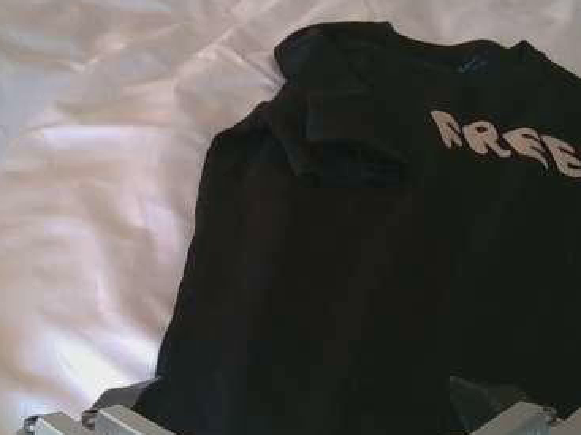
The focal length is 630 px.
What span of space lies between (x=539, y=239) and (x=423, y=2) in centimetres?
55.2

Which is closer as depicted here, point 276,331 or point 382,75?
point 276,331

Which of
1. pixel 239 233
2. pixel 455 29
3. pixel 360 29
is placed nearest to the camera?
pixel 239 233

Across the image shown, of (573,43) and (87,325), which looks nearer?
(87,325)

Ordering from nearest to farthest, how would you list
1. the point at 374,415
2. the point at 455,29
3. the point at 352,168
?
the point at 374,415, the point at 352,168, the point at 455,29

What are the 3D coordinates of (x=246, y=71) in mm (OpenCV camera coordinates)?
(-39, -128, 555)

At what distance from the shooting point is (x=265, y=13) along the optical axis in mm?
723

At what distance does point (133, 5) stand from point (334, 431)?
561mm

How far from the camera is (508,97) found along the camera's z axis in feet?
1.997

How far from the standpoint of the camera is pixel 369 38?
0.651 m

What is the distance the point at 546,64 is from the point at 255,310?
540 millimetres

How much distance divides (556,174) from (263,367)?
327mm

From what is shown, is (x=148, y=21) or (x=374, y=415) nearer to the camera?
(x=374, y=415)

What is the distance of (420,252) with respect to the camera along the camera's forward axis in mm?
376

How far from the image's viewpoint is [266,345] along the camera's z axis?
0.294 meters

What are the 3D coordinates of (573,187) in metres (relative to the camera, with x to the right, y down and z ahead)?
(0.218, -0.023, 0.487)

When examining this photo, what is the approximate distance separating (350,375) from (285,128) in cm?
21.1

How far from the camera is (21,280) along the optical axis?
0.322 meters

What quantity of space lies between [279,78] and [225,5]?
9.85 inches

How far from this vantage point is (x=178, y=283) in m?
0.328

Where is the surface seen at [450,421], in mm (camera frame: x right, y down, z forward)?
(71, 91, 275)

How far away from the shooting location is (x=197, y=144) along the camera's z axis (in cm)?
43.2

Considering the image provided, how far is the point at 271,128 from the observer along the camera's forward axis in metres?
0.449
